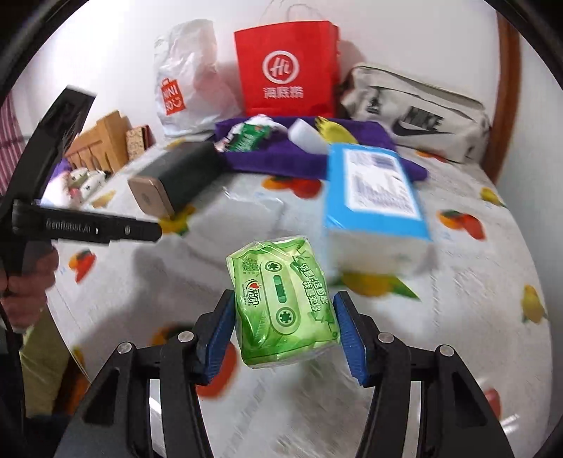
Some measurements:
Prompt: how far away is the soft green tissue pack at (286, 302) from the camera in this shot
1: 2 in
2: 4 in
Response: 2

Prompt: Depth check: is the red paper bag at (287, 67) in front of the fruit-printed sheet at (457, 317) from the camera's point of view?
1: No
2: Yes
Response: 1

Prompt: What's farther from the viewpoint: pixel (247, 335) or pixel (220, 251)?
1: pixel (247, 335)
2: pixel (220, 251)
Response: 2

